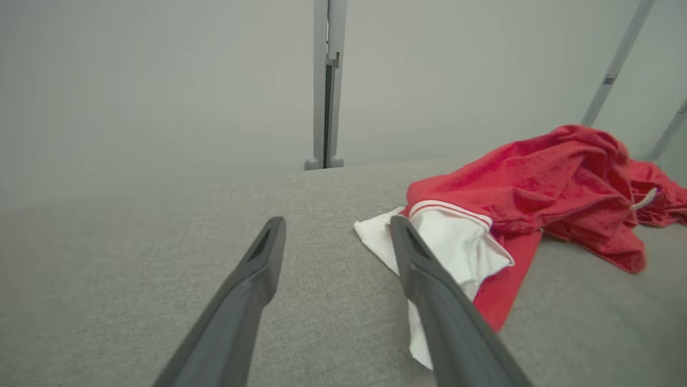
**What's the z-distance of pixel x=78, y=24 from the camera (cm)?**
about 44.6 cm

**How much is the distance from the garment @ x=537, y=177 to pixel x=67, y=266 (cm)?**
about 44.9 cm

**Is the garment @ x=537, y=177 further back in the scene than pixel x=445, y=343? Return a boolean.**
true

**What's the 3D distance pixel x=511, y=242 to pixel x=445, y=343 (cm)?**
about 22.0 cm

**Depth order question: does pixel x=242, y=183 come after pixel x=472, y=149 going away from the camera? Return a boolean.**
false

